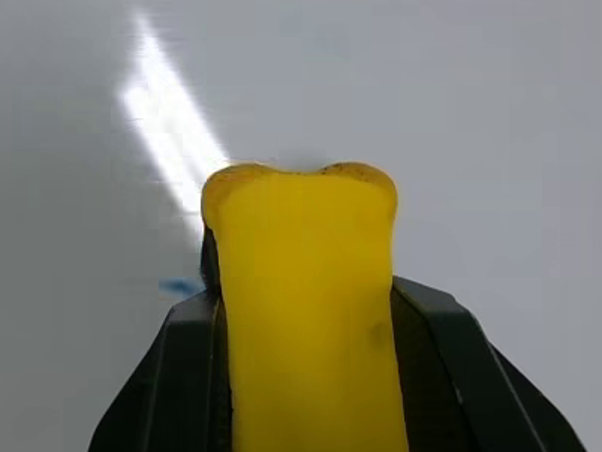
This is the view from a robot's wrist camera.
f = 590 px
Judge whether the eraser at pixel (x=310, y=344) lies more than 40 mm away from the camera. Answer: yes
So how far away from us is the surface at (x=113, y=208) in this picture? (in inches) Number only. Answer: 4.8
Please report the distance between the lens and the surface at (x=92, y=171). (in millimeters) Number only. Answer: 122
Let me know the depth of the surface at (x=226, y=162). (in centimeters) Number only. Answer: 12.9
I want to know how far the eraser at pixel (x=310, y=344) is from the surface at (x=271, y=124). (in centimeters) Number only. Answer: 6.0
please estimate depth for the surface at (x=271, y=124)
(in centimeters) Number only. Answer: 13.2
